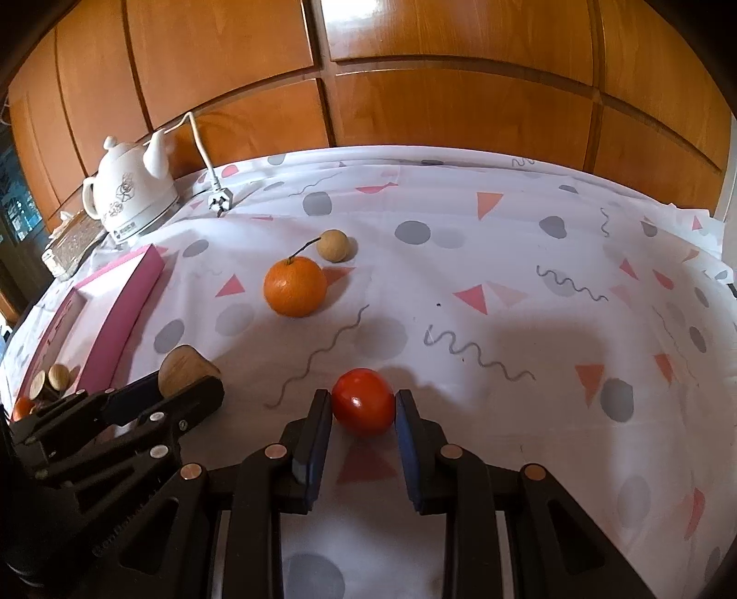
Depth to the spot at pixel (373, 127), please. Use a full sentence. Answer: The range from the camera to the spot at pixel (373, 127) is 0.329 metres.
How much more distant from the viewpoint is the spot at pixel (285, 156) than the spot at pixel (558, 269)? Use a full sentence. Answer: The front-to-back separation from the spot at pixel (558, 269) back to the spot at pixel (285, 156) is 0.158 metres.
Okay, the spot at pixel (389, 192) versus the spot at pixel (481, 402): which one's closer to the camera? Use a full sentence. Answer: Between the spot at pixel (389, 192) and the spot at pixel (481, 402), the one more in the foreground is the spot at pixel (481, 402).
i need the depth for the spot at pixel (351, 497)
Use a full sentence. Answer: The spot at pixel (351, 497) is at a depth of 0.105 metres.
